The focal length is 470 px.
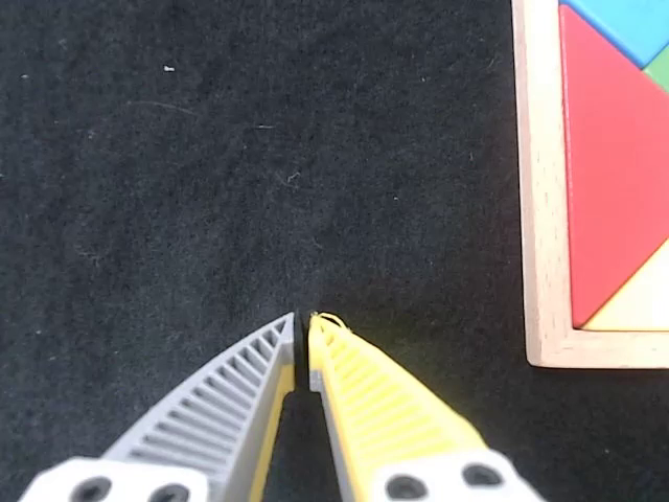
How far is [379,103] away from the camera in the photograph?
0.492 feet

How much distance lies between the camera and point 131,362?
14.1 cm

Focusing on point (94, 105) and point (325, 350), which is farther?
point (94, 105)

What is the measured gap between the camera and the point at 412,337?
0.140 m

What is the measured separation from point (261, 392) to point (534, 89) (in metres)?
0.117

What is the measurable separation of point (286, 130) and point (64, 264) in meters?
0.080

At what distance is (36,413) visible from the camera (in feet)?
0.457

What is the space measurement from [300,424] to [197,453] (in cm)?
5.7

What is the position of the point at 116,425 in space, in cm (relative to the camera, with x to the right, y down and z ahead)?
(-6.3, 5.1, 13.8)

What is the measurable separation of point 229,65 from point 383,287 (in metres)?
0.087

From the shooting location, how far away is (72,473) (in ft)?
0.242

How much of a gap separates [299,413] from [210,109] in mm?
98

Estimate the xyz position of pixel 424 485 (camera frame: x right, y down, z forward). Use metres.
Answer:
(0.014, 0.036, 0.073)

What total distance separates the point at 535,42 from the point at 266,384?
0.127 metres

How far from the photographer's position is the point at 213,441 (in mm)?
87

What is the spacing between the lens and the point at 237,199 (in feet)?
0.482

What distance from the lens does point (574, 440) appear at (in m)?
0.134

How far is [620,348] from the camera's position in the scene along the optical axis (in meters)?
0.132

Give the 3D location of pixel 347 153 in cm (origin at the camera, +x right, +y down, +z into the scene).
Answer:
(0.4, -3.1, 14.8)
